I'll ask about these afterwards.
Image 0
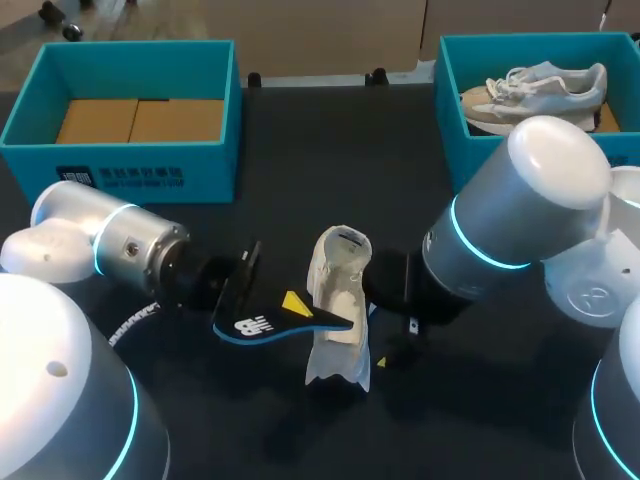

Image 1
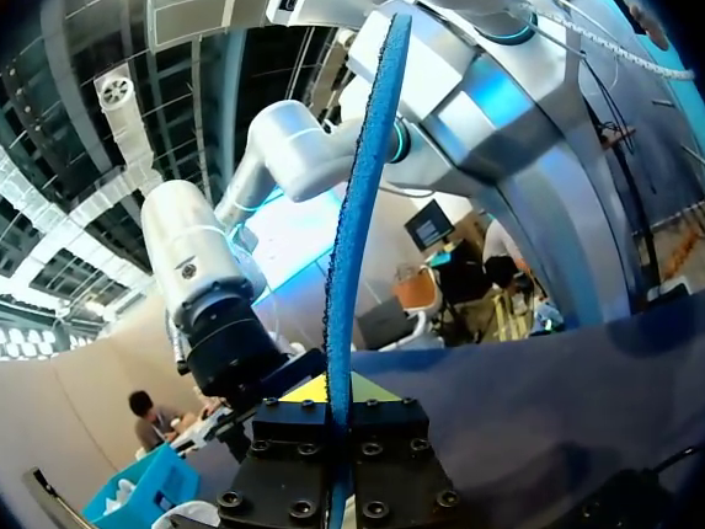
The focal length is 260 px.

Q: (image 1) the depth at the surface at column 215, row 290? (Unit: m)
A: 0.21 meters
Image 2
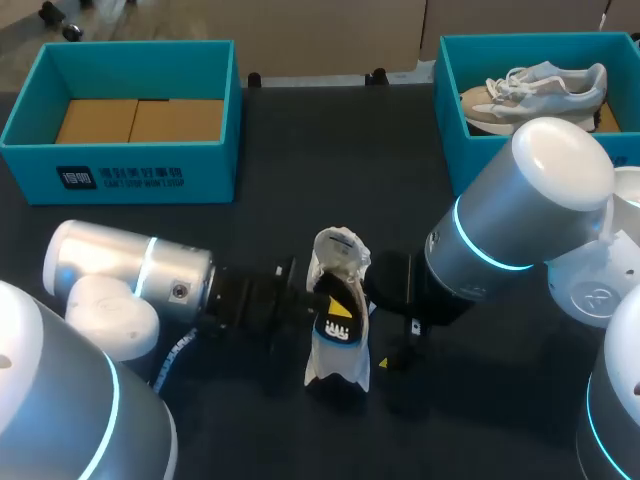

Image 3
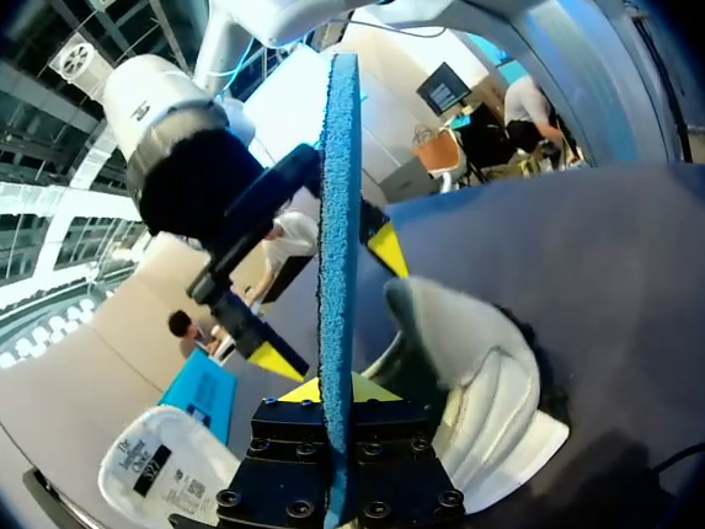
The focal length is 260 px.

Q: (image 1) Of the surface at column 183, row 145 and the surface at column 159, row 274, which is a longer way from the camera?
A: the surface at column 183, row 145
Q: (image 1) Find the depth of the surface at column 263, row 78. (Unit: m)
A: 3.47 meters
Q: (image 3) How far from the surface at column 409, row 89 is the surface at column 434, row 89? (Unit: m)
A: 0.30 meters
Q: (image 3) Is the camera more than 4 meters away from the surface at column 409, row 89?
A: no
